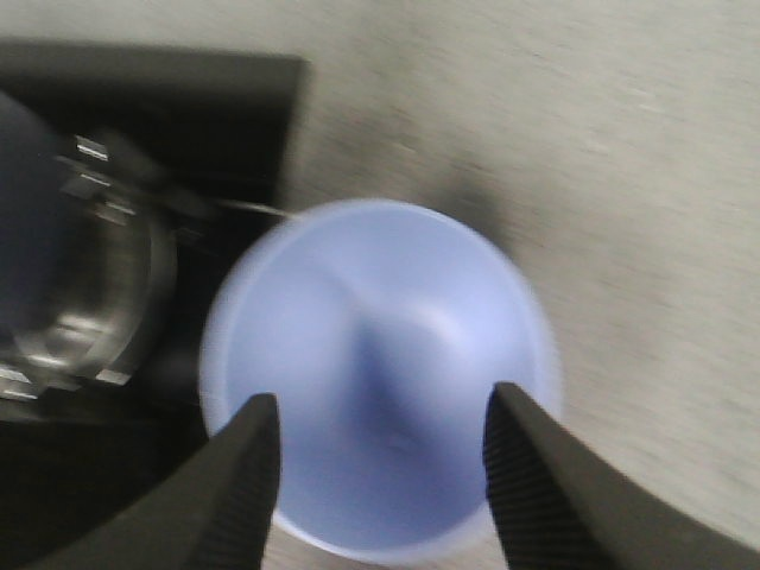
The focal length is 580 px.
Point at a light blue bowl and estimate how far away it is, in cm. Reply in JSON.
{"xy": [373, 311], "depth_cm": 31.2}
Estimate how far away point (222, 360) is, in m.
0.273
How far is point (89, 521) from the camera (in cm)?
32.4
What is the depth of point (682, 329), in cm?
29.5
